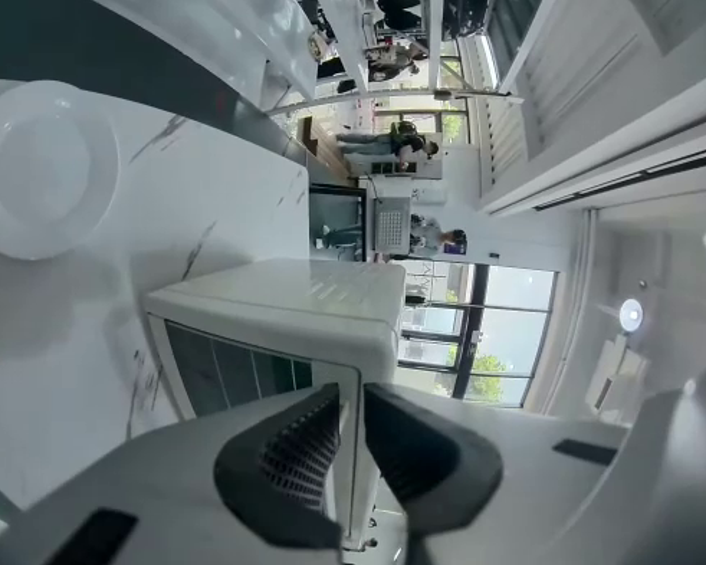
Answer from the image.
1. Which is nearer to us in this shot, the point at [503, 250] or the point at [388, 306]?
the point at [388, 306]
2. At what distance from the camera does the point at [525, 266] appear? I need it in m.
about 3.83 meters
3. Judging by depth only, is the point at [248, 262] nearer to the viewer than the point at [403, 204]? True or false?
true
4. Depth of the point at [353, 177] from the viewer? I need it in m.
about 4.16 meters
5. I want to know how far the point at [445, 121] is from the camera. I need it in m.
about 3.97 meters
